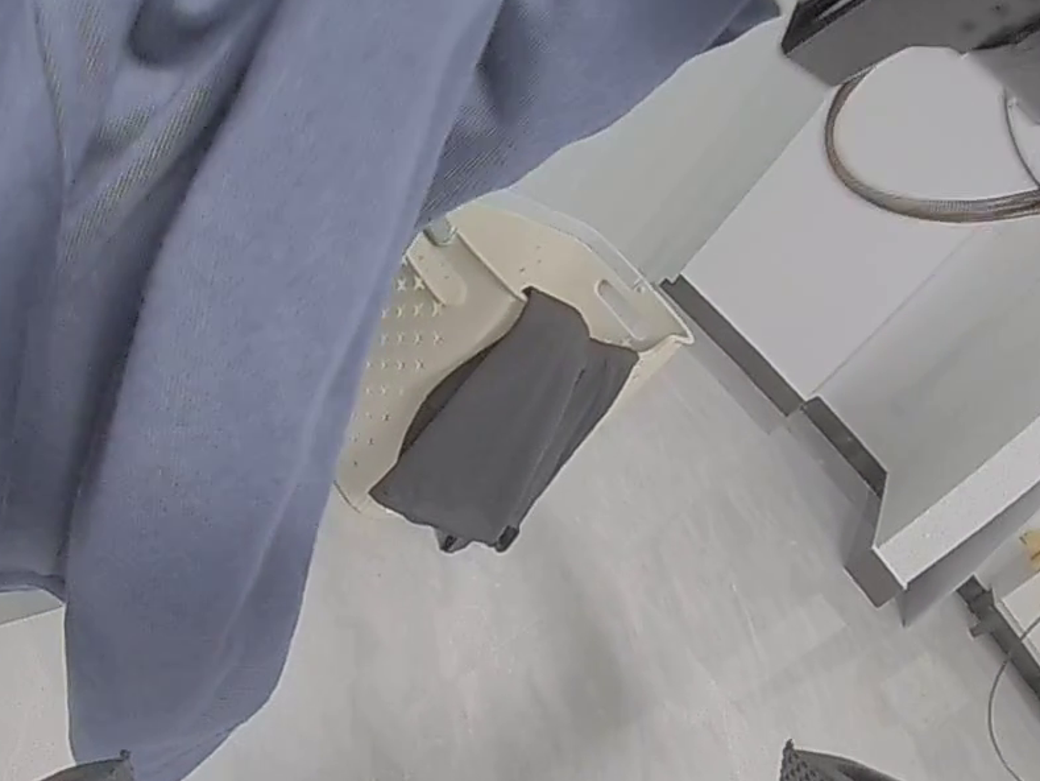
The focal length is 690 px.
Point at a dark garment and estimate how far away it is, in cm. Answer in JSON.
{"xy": [509, 412], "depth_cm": 64.7}
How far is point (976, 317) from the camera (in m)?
1.96
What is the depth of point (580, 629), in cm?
89.4
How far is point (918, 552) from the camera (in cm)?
152.4
